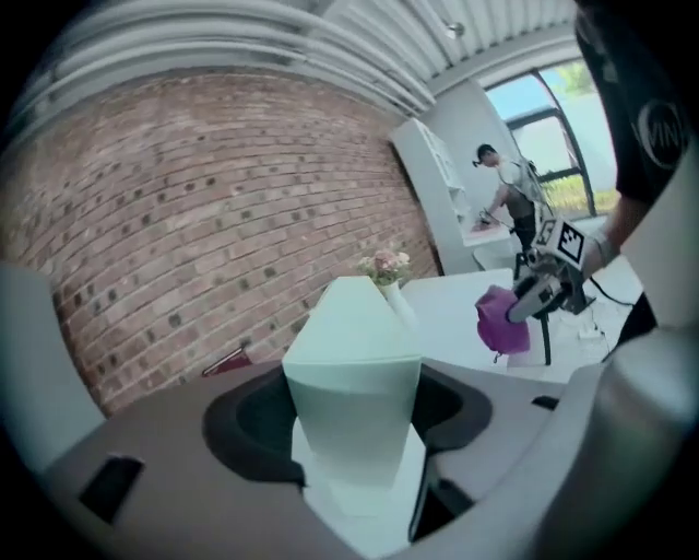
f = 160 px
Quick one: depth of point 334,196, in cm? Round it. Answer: It's about 82 centimeters away.
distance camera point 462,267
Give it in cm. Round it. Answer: Roughly 125 centimeters from the viewpoint.
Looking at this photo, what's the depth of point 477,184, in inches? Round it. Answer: Roughly 67 inches from the viewpoint.
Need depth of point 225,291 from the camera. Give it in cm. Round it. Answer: Somewhere near 48 centimeters.
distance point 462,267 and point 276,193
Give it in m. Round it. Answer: They're about 1.45 meters apart.
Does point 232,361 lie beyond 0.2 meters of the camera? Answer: Yes
